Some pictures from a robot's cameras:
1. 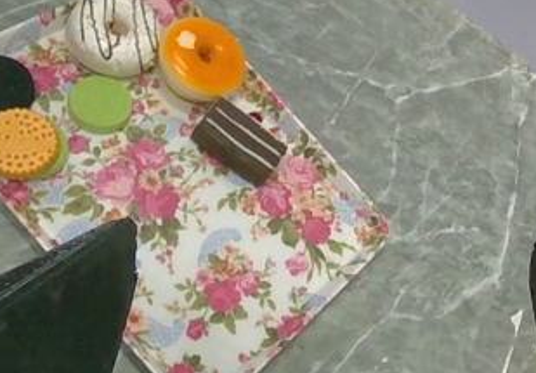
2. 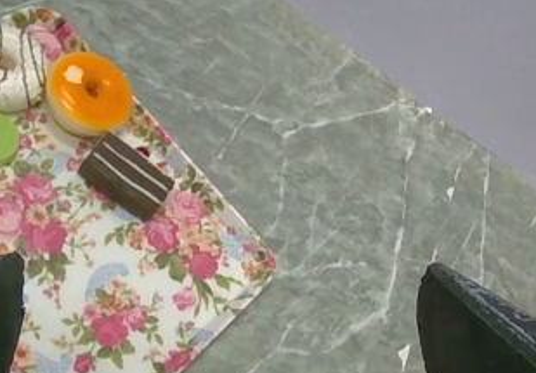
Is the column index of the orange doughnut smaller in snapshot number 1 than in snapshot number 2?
no

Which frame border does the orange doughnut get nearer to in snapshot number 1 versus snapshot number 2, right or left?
right

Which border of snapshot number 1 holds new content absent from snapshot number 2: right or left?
left

